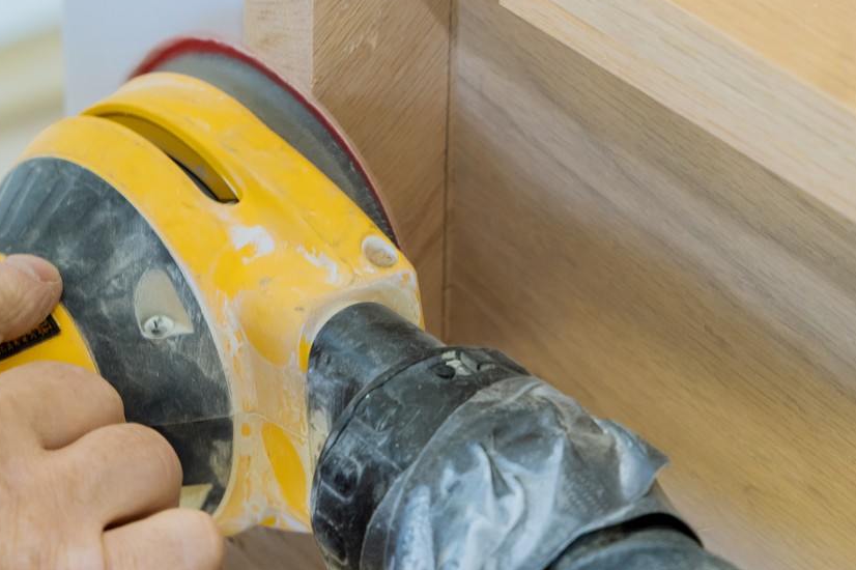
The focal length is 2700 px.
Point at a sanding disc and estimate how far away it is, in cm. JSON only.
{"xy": [275, 112], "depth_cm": 76.0}
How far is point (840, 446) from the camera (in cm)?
75.0
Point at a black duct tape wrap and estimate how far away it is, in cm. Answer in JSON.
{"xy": [495, 518], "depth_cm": 64.3}
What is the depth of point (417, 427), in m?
0.669
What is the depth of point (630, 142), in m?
0.770
